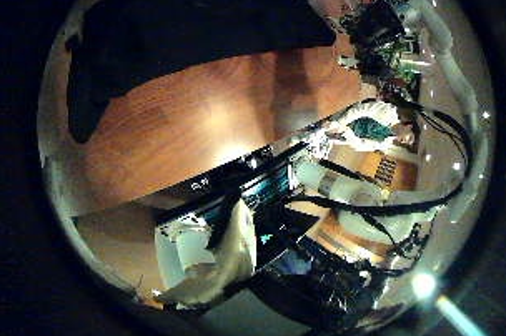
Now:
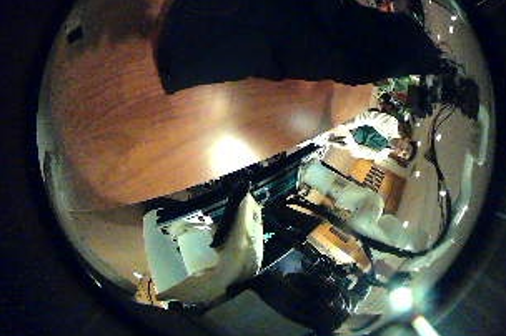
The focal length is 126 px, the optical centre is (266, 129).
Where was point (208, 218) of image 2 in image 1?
[202, 220]
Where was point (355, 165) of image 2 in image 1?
[365, 159]
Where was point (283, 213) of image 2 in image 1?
[280, 214]
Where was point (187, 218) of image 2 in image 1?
[181, 220]
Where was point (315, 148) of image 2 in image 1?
[303, 146]
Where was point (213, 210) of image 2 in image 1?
[205, 212]
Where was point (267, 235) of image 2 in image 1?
[265, 236]
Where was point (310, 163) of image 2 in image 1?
[300, 162]
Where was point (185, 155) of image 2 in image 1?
[164, 157]
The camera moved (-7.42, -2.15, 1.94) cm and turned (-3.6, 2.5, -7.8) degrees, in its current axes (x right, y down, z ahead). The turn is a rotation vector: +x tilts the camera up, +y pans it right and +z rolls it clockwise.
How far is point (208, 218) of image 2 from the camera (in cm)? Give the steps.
In image 1: (202, 220)
Lens distortion: too large to triangulate
Depth by eye ~ 25.8 cm
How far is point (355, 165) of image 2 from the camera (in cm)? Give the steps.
In image 1: (365, 159)
Lens distortion: too large to triangulate
Depth by eye ~ 452.8 cm
